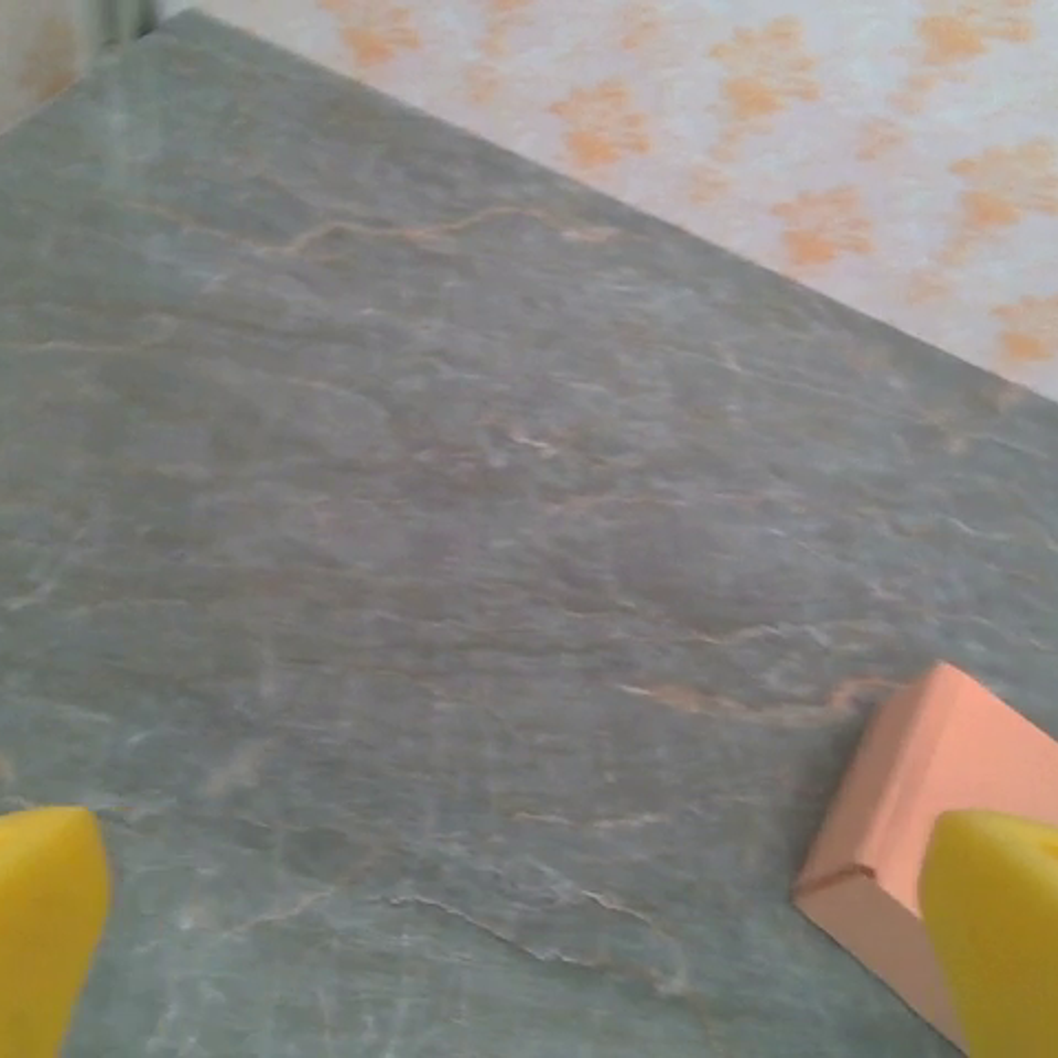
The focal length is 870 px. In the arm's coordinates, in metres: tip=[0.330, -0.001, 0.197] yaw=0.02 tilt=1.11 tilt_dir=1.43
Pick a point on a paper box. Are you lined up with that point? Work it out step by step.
Paper box: at (898, 805)
Going straight down, the gripper lands at: (312, 1038)
Gap right in the image ≈ 0.180 m
Gap up in the image ≈ 0.068 m
Image right, in the arm's axes = (cos(yaw), sin(yaw)) = (cos(0.02), sin(0.02)) = (1.000, 0.020)
Image up, in the arm's axes = (-sin(yaw), cos(yaw)) = (-0.020, 1.000)
Move = gap right × image right + gap up × image up = 0.180 × (1.000, 0.020) + 0.068 × (-0.020, 1.000) = (0.179, 0.072) m
Goal = tip + move = (0.330, -0.001) + (0.179, 0.072) = (0.509, 0.071) m
Length of the move = √(0.179² + 0.072²) = 0.193 m
Lined up (within 0.02 m)? 0.193 ≥ 0.02, so no
